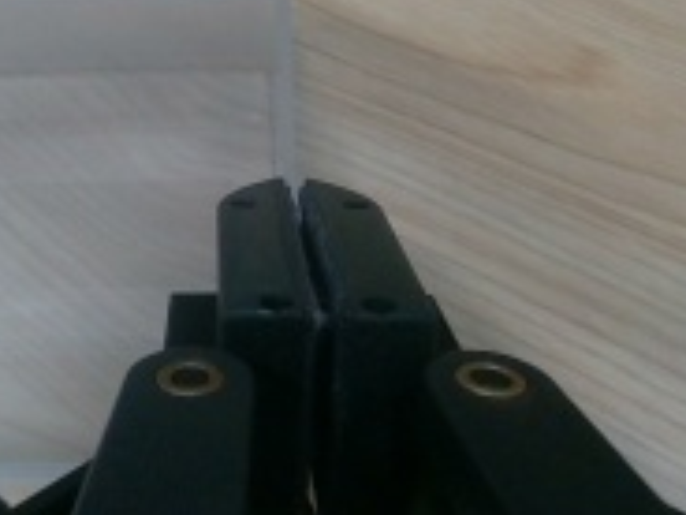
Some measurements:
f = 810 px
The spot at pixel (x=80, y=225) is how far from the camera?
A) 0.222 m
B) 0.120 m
B)

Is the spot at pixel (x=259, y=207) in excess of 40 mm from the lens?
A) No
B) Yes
B)

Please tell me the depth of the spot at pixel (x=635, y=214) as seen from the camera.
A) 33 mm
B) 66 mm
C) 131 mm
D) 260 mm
C)

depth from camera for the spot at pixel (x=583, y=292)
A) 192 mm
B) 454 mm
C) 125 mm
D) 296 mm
C)

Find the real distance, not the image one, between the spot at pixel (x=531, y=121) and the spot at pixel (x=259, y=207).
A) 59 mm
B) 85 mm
A)

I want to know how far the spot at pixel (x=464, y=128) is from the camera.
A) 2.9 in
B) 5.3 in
B)

